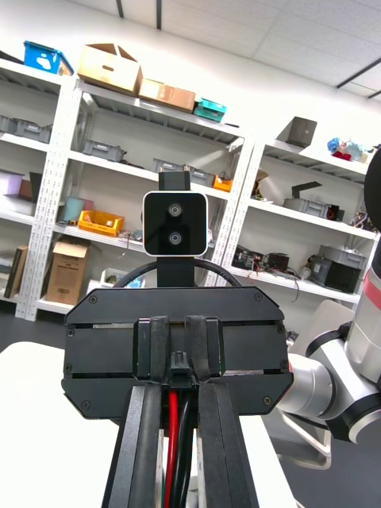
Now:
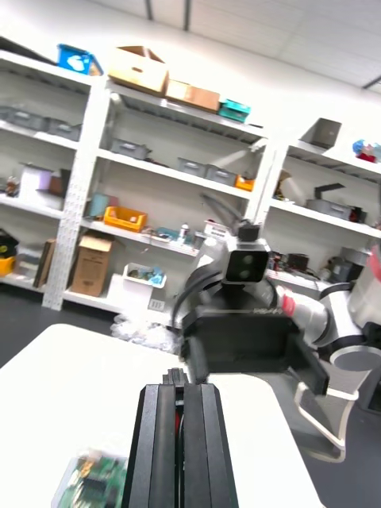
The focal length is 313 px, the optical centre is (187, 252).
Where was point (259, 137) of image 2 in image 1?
[236, 137]
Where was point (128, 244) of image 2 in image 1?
[104, 249]
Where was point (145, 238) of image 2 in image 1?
[122, 242]
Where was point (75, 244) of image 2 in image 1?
[48, 250]
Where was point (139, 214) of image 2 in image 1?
[115, 218]
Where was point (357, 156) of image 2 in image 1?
[333, 155]
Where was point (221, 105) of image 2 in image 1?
[196, 104]
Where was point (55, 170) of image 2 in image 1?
[25, 173]
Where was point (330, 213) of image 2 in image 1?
[308, 211]
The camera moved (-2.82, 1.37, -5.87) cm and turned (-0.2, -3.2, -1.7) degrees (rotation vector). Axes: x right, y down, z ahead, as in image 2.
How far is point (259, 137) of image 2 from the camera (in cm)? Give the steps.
Same point in image 1: (236, 137)
Lens distortion: small
Corrected for the turn = (236, 137) rotated by (0.2, 3.2, 1.7) degrees = (258, 136)
Parallax in x = 258 - 259 = -1 px, too small to triangulate
Depth by eye ~ 243.9 cm
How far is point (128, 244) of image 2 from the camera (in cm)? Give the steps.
Same point in image 1: (104, 249)
Lens distortion: small
Corrected for the turn = (104, 249) rotated by (0.2, 3.2, 1.7) degrees = (123, 246)
Parallax in x = 123 - 128 = -5 px, too small to triangulate
Depth by eye ~ 273.0 cm
